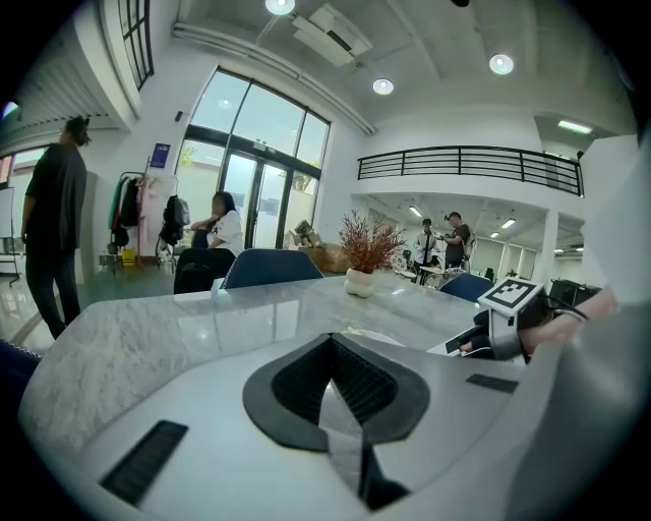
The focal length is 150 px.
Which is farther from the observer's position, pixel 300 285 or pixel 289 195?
pixel 289 195

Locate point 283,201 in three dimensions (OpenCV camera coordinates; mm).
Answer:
(-1137, -1477, 3690)

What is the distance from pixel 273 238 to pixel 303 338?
382.6cm

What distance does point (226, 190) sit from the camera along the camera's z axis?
2.777m

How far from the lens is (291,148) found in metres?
3.427

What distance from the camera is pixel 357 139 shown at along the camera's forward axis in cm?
433.9

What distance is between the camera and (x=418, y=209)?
4.787m

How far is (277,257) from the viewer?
20.51 inches

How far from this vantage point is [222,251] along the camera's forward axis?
46.80 inches

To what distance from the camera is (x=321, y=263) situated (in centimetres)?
382.9

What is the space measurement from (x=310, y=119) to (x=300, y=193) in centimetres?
231.0

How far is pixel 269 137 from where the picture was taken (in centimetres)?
298.3

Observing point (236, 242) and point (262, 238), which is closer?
point (236, 242)

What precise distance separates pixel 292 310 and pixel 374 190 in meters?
4.543

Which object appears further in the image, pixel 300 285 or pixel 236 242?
pixel 236 242

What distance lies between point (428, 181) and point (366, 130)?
289.9cm

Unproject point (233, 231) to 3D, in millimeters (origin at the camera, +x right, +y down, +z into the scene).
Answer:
(-903, -274, 1325)

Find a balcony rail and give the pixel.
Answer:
(468,164)
